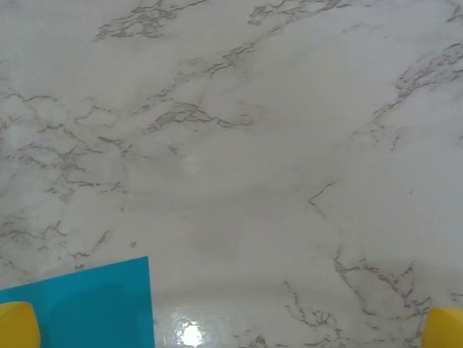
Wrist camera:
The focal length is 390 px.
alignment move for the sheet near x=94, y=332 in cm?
Left by 7.3 cm; down by 9.1 cm.
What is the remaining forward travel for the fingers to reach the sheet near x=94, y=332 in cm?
8.3 cm.
